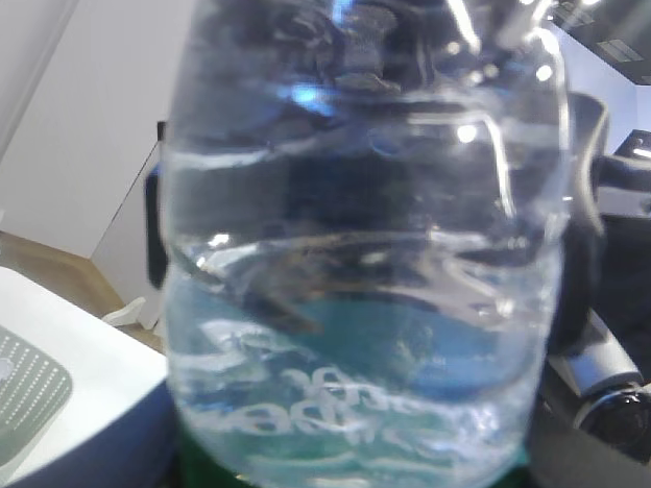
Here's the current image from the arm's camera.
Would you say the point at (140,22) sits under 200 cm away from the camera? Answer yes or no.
yes

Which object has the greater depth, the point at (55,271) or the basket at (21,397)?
The point at (55,271) sits farther back.

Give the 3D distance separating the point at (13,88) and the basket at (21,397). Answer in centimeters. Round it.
It's about 136 cm.

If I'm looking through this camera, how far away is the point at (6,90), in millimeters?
Depth: 1521 mm.

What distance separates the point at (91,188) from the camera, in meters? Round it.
The depth is 1.83 m.

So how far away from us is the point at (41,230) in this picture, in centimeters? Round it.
Somewhere near 187 cm.

